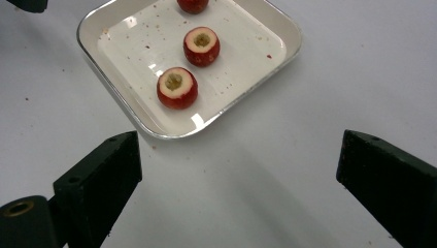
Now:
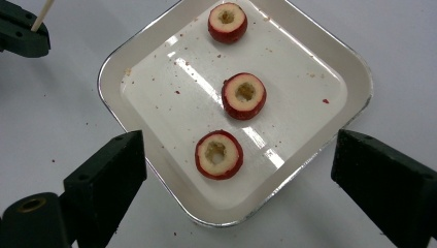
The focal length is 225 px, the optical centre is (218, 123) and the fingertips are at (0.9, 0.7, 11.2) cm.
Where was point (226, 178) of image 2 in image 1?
[182, 107]
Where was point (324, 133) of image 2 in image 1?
[265, 76]
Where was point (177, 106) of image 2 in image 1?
[146, 58]
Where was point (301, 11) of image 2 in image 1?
out of view
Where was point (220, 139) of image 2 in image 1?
[178, 71]
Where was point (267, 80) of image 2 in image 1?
[223, 40]
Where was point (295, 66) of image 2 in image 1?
[246, 32]
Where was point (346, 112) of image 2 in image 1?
[283, 61]
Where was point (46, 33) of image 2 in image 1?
out of view
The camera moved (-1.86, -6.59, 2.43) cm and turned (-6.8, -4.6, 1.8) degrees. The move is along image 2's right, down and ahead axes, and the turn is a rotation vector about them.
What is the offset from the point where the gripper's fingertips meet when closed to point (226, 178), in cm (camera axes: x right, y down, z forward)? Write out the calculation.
Same point in image 1: (182, 107)
Lens distortion: small
Without the rotation = (182, 107) rotated by (6.8, 4.6, -1.8) degrees = (199, 81)
Parallax in y = 81 − 178 = -97 px
Pixels from centre = 81 − 123 = -42 px
Depth = (focal length × move down − pixels from centre × move ahead) ÷ parallax = (225 × (-6.59) − (-42) × 2.43) ÷ (-97) = (-1482.75 − (-102.06)) ÷ (-97) = -1380.69 ÷ (-97) = 14.2 cm
Right of the camera = (x − centre x) × depth ÷ focal length = (226 − 218) × 14.2 ÷ 225 = 0.5 cm
Down from the camera = (y − centre y) × depth ÷ focal length = (178 − 123) × 14.2 ÷ 225 = 3.5 cm
Offset = (right, down, depth) − fingertips = (0.5, 3.5, 14.2) − (0.9, 0.7, 11.2) = (-0.4, 2.8, 3.0) cm
Between the fingers? no
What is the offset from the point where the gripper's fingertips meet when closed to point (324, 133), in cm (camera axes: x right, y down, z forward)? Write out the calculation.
Same point in image 1: (265, 76)
Lens distortion: small
Without the rotation = (265, 76) rotated by (6.8, 4.6, -1.8) degrees = (284, 44)
Parallax in y = 44 − 133 = -89 px
Pixels from centre = 44 − 123 = -79 px
Depth = (focal length × move down − pixels from centre × move ahead) ÷ parallax = (225 × (-6.59) − (-79) × 2.43) ÷ (-89) = (-1482.75 − (-191.97)) ÷ (-89) = -1290.78 ÷ (-89) = 14.5 cm
Right of the camera = (x − centre x) × depth ÷ focal length = (324 − 218) × 14.5 ÷ 225 = 6.8 cm
Down from the camera = (y − centre y) × depth ÷ focal length = (133 − 123) × 14.5 ÷ 225 = 0.6 cm
Offset = (right, down, depth) − fingertips = (6.8, 0.6, 14.5) − (0.9, 0.7, 11.2) = (5.9, -0.1, 3.3) cm
Between the fingers? no
